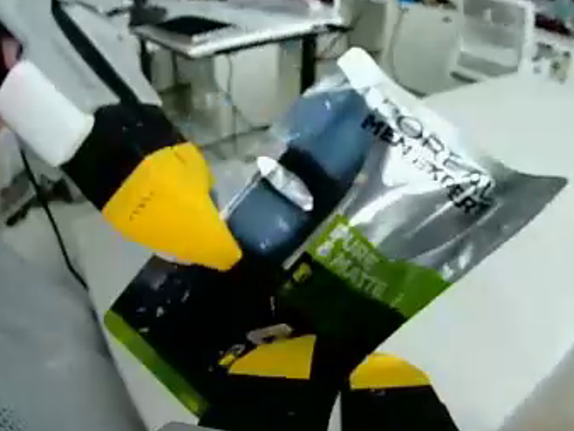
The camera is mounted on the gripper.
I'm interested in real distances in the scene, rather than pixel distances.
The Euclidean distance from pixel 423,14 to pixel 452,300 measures 2703 millimeters.
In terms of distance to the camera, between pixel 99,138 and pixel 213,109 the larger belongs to pixel 213,109.
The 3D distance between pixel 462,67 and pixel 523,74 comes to 1057 millimeters.
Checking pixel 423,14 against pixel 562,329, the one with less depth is pixel 562,329.
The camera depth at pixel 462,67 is 1740 millimeters.
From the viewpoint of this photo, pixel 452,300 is 247 millimeters away.
